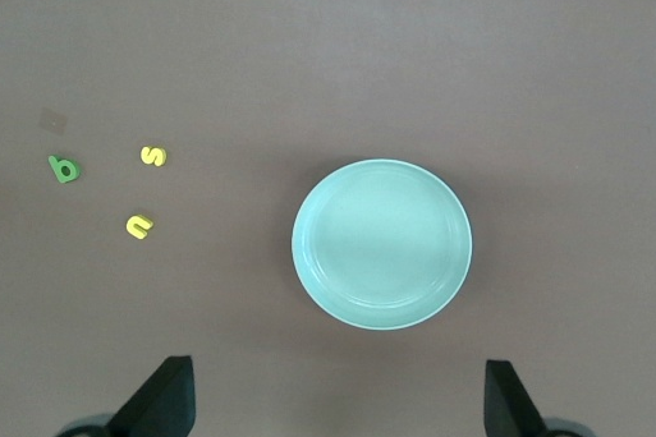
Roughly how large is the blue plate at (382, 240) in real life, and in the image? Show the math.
Actual size ≈ 19.8 cm
Edges: (292, 244), (471, 244)
Size in pixels = 471 - 292 = 179 px
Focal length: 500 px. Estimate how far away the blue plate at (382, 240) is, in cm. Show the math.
Distance = focal length × actual size / size in pixels = 500 × 19.8 / 179 = 55.3 cm
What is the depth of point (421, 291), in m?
0.575
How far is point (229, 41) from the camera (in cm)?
52.5
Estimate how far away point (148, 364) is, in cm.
61.2
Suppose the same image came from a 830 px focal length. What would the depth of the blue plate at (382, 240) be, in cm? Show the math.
Distance = focal length × actual size / size in pixels = 830 × 19.8 / 179 = 91.8 cm
